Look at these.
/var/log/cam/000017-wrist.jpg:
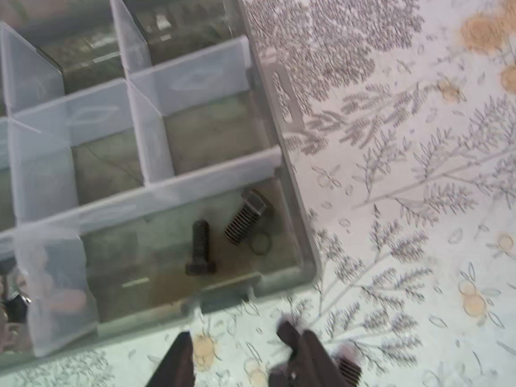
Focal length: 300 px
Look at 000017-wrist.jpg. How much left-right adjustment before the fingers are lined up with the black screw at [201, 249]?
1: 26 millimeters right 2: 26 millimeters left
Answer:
2: 26 millimeters left
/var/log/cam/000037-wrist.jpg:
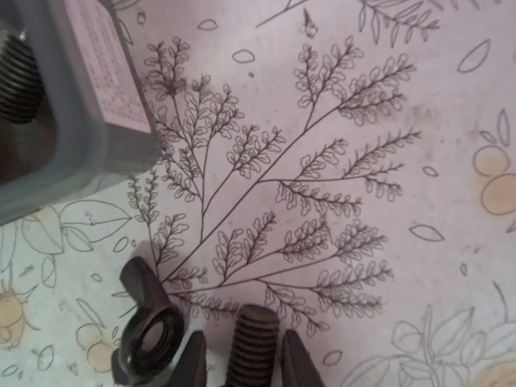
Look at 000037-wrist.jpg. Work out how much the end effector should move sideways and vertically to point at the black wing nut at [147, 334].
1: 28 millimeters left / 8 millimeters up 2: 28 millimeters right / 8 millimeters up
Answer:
1: 28 millimeters left / 8 millimeters up
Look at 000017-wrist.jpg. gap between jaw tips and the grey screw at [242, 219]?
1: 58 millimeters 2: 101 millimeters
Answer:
2: 101 millimeters
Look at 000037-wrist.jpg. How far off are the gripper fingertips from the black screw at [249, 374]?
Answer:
7 millimeters.
